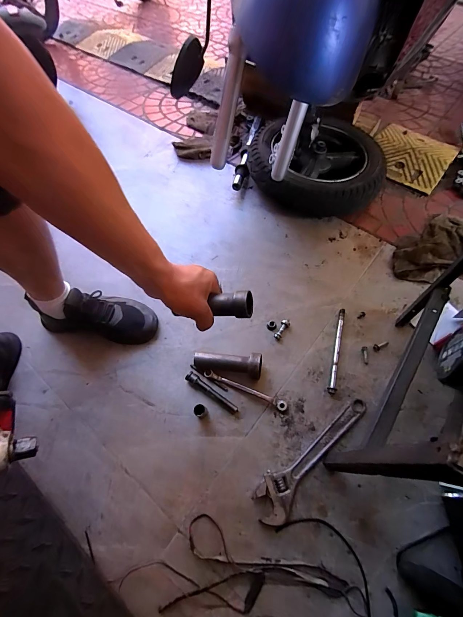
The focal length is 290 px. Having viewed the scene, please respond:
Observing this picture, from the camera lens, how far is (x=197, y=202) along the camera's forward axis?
0.866m

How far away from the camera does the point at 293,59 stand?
1.934 ft

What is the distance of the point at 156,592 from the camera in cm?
48.3

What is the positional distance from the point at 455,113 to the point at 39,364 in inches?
64.78

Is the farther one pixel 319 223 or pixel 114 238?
pixel 319 223

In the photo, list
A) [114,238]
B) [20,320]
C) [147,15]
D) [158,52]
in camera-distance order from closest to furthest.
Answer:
[114,238] < [20,320] < [158,52] < [147,15]

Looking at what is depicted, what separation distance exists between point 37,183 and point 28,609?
0.627m

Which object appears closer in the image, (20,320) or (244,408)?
(244,408)

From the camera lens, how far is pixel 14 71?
0.204m

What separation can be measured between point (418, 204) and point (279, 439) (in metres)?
0.770

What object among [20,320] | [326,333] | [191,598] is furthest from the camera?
[20,320]

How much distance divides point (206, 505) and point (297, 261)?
1.876 ft

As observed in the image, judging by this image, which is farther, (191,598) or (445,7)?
(445,7)

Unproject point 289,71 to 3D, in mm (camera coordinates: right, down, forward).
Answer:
(123, -503, 615)

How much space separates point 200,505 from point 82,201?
53.9 centimetres

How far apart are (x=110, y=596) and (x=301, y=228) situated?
85.7 centimetres

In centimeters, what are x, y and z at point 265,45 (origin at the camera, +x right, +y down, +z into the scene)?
(7.1, -55.4, 61.2)

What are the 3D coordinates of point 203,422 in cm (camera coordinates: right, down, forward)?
(-5.7, 23.4, 59.9)

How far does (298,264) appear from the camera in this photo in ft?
2.438

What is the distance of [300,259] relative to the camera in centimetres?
74.9

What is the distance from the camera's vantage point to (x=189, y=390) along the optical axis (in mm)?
626

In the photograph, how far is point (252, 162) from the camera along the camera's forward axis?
80.1 centimetres

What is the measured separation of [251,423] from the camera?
1.936 feet
